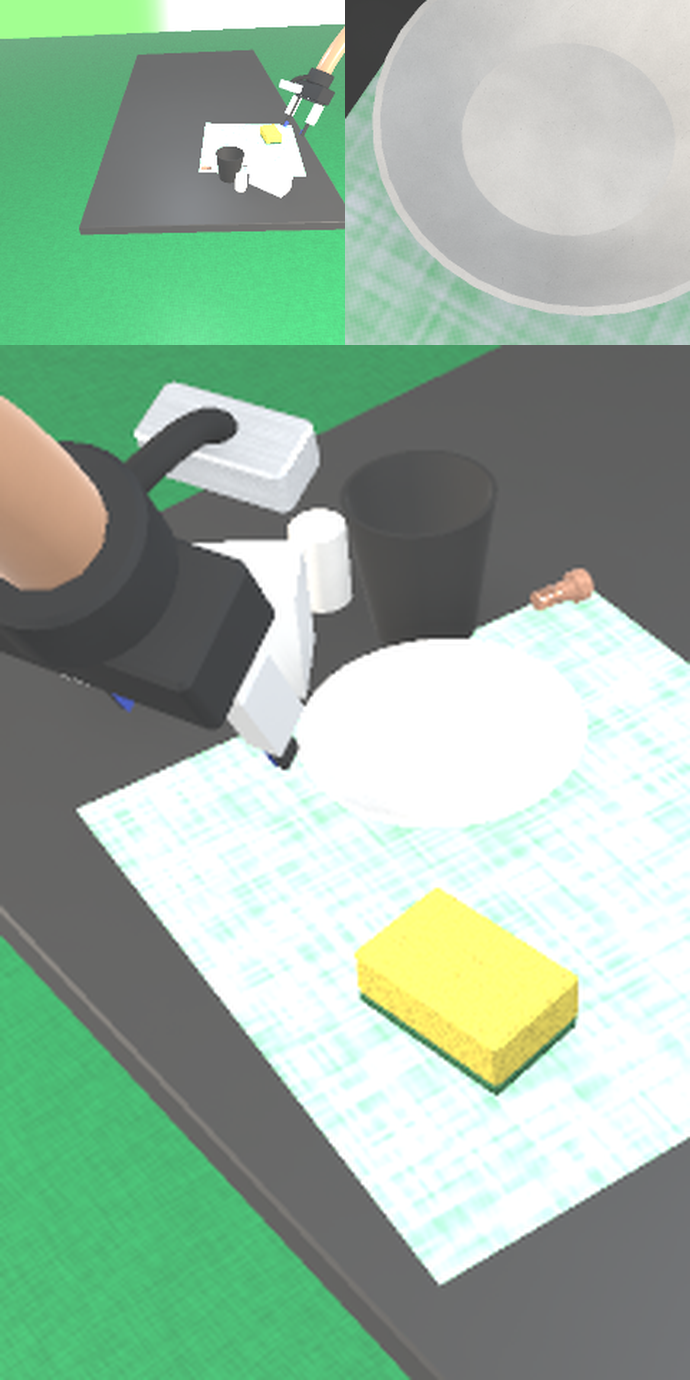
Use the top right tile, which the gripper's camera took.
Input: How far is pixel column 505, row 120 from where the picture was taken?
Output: The camera is 25.3 centimeters from pixel column 505, row 120.
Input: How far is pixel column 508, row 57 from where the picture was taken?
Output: The camera is 26.4 centimeters from pixel column 508, row 57.
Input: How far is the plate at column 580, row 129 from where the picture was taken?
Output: The camera is 25.4 centimeters from the plate at column 580, row 129.
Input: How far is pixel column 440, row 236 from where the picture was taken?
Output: The camera is 21.7 centimeters from pixel column 440, row 236.
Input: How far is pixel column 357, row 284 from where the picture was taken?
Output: The camera is 23.0 centimeters from pixel column 357, row 284.
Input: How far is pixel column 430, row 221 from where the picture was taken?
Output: The camera is 22.0 centimeters from pixel column 430, row 221.
